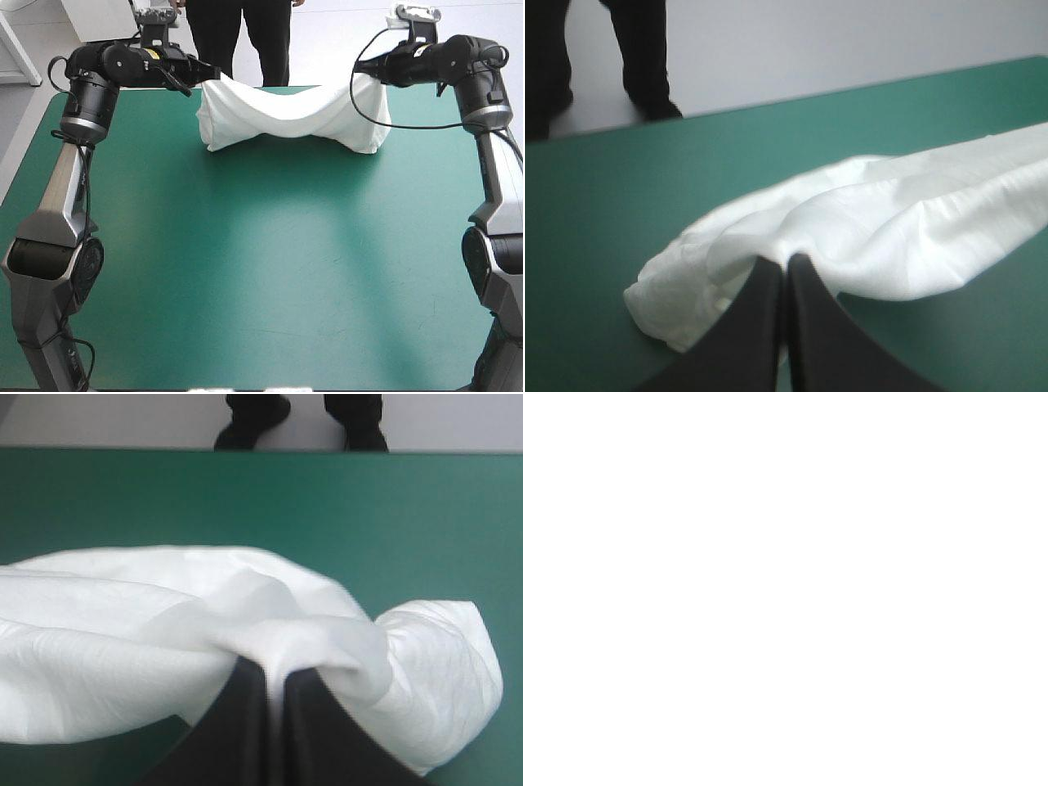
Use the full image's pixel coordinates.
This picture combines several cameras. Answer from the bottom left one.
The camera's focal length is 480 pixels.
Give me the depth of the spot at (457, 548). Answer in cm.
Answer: Approximately 38.4 centimetres.
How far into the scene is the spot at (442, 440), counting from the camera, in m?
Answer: Approximately 1.322 metres.
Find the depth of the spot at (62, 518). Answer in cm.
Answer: The depth is 51.6 centimetres.
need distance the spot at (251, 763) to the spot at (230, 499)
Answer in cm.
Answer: Roughly 41.1 centimetres.
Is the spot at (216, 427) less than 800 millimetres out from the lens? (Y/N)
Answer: N
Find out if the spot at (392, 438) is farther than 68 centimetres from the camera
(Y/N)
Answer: Y
